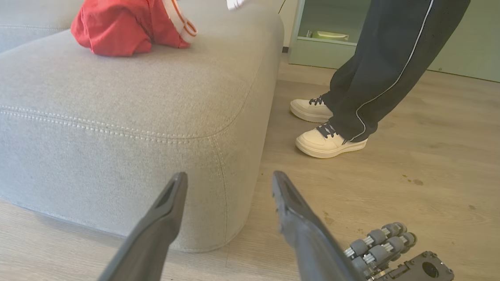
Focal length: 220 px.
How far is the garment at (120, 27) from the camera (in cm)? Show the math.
Real size ≈ 19.5 cm
Edges: (71, 27), (195, 27)
Apparent size = 195 − 71 = 124 px
Distance = focal length × real size / apparent size = 220 × 19.5 / 124 = 34.6 cm
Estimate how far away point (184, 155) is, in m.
0.266
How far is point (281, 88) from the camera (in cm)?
118.7
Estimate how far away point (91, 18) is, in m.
0.307
